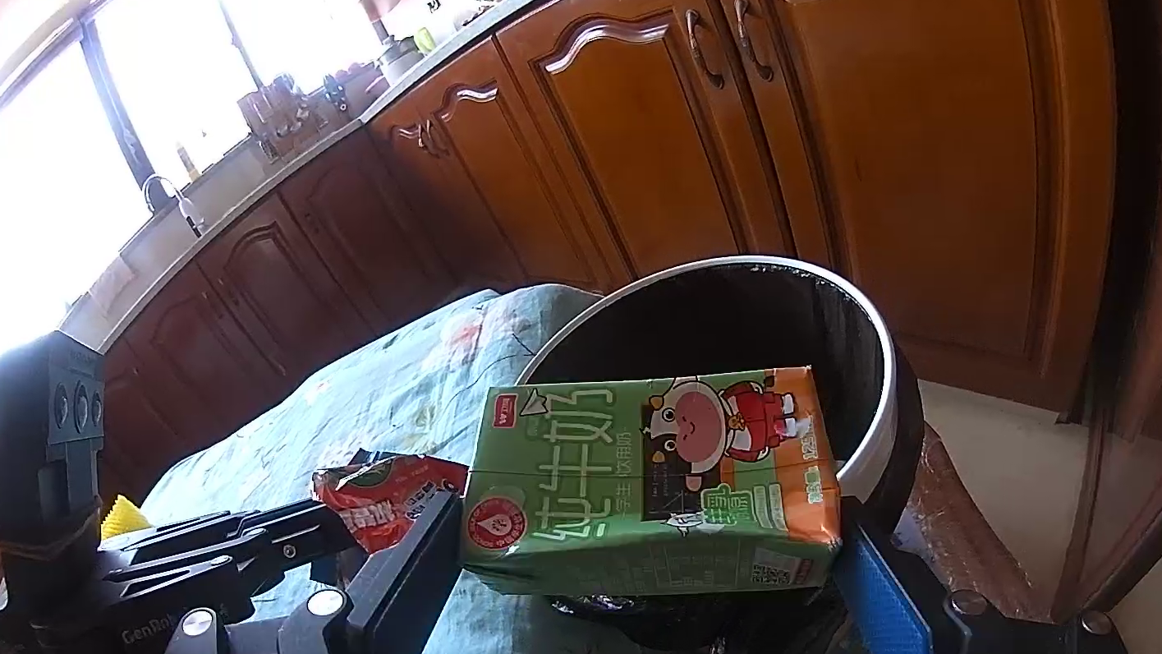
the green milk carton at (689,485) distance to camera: 4.2 inches
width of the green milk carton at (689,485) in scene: 2.0 inches
